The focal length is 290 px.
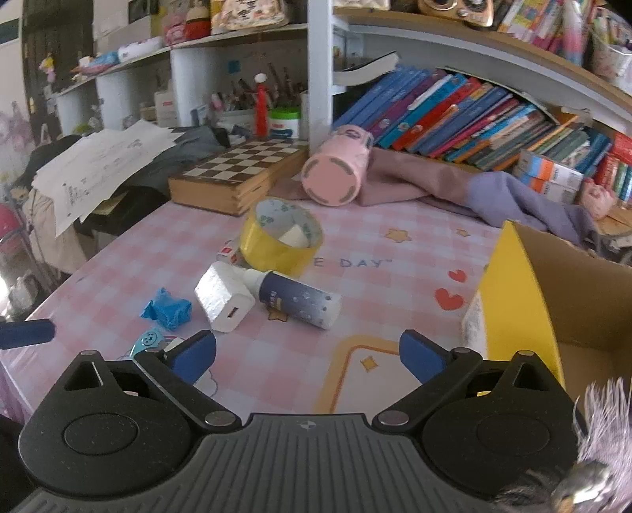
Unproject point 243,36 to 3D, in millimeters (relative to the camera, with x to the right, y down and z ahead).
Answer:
(-149, -544, 546)

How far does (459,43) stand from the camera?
0.412 m

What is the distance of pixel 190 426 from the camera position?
53 mm

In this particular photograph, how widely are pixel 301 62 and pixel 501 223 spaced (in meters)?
0.667

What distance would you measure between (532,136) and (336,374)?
59.6 centimetres

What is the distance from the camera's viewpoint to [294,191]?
46.7 centimetres

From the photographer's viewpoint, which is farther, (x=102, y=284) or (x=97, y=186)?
(x=97, y=186)

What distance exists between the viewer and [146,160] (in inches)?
18.37

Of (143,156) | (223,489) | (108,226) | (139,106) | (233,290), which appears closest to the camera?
(223,489)

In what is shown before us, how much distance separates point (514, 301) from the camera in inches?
6.08

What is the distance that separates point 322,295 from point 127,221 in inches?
14.96

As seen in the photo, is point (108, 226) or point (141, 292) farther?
point (108, 226)

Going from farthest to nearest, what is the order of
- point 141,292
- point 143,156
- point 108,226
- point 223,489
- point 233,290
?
point 143,156, point 108,226, point 141,292, point 233,290, point 223,489

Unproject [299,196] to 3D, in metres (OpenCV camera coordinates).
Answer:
(-0.010, -0.105, 0.462)

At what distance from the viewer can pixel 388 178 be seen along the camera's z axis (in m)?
0.471

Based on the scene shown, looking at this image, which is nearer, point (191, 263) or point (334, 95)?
point (191, 263)

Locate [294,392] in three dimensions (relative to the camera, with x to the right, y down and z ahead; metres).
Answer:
(-0.008, 0.100, 0.212)

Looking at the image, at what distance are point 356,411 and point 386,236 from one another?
0.247 m

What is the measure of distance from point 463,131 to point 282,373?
1.827ft

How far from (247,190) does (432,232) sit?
10.85 inches

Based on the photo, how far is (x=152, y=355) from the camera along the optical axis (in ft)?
0.274

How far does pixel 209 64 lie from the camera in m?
0.701

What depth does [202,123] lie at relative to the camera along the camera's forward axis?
2.432ft
